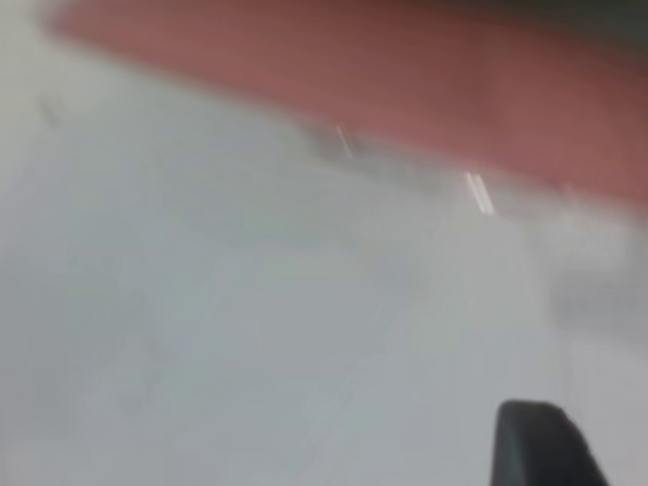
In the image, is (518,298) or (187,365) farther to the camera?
(187,365)

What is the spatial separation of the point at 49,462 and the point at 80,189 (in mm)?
125

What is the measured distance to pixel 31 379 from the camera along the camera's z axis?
416 millimetres

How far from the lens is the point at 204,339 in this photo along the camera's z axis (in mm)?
392

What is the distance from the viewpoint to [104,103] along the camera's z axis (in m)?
0.397

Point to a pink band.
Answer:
(432, 65)

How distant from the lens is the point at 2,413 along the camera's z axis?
0.421m

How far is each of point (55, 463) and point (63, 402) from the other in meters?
0.029

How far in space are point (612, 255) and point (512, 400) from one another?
0.066 meters

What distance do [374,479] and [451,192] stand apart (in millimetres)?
119

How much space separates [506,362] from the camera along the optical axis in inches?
14.19

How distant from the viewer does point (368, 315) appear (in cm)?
37.3

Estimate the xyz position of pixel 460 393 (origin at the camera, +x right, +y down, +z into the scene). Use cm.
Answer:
(5.2, 5.8, 36.6)

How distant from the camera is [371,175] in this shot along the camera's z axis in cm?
36.9

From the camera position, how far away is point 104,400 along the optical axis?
0.407 meters

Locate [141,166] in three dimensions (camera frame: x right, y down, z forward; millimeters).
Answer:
(-78, -33, 394)
